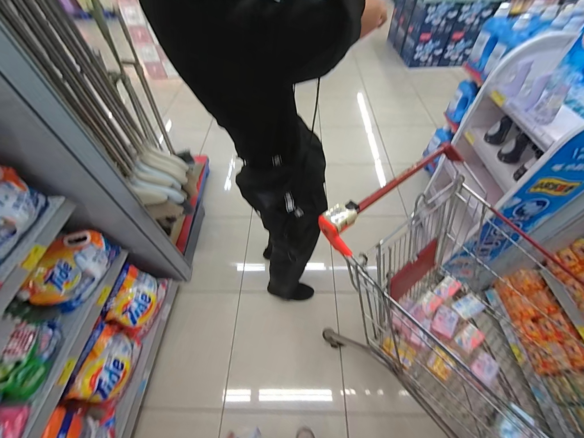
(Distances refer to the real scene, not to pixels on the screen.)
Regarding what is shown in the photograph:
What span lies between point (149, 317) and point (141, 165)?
0.78 metres

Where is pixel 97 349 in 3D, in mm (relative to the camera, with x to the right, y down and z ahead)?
(-845, 570, 1082)

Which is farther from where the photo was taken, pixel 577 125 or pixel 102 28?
pixel 102 28

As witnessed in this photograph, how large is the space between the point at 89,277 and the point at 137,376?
0.56 meters

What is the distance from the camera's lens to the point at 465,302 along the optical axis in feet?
3.18

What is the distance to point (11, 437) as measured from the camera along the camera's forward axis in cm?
79.9

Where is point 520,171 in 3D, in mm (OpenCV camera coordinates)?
(845, -174, 921)

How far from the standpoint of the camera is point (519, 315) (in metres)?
1.22

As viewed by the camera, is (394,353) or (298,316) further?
(298,316)

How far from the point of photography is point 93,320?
3.558 feet

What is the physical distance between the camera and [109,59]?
1.20 metres

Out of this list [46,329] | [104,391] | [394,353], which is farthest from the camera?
[104,391]

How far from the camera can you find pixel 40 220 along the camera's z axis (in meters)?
0.86

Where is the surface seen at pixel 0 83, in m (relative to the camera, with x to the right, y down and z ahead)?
(-0.699, -0.324, 0.596)

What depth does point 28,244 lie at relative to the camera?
833 millimetres

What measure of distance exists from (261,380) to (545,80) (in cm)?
172.9

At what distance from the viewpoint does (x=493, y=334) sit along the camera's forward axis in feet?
3.05

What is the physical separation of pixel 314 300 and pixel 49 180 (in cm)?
134.1

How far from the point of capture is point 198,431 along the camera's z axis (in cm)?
127.0

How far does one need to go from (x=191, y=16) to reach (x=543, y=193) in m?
1.21

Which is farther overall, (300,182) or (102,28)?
(102,28)

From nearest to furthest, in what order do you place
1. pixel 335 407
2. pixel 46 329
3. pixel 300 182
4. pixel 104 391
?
pixel 300 182, pixel 46 329, pixel 104 391, pixel 335 407

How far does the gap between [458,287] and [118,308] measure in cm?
154.0
